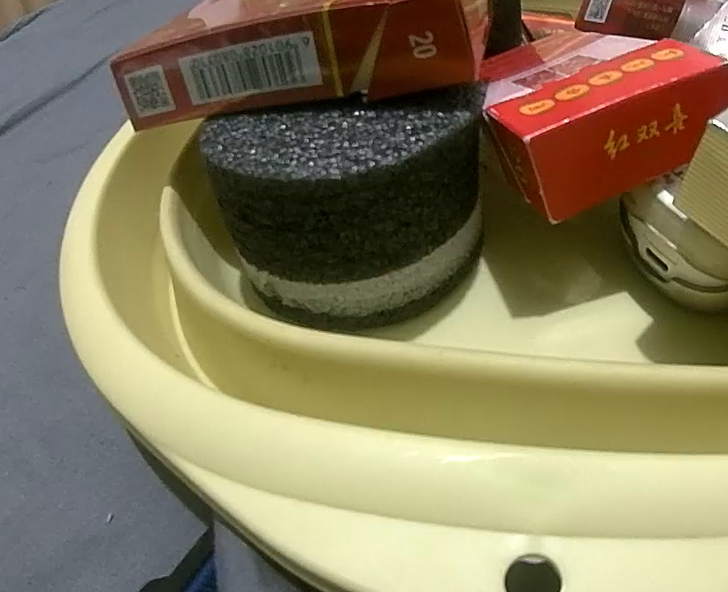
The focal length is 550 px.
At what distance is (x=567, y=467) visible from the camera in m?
0.058

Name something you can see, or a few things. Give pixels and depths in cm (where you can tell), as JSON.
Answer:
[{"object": "red box", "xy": [609, 131]}, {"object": "pale yellow basin", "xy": [521, 467], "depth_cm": 6.0}, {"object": "red pack", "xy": [309, 42], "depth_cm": 11.3}]

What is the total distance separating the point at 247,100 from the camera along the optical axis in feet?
0.409

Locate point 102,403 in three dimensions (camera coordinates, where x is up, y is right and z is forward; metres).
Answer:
(-0.027, -0.076, 0.140)

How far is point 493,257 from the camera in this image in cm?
13.9

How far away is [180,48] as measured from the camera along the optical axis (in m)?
0.122

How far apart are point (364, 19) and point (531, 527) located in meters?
0.102

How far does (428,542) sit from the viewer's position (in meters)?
0.061

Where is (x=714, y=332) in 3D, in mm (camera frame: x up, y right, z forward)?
(-7, 83, 111)

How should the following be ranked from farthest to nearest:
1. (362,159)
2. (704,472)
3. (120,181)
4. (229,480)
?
1. (120,181)
2. (362,159)
3. (229,480)
4. (704,472)

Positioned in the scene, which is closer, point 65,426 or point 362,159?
point 362,159

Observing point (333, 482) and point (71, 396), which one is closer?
point (333, 482)

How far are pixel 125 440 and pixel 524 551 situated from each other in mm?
112

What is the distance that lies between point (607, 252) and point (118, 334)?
0.386 ft

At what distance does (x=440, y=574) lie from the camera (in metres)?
0.058

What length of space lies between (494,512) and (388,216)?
0.214ft

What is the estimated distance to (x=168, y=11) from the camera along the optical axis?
379 mm

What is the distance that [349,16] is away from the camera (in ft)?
0.351
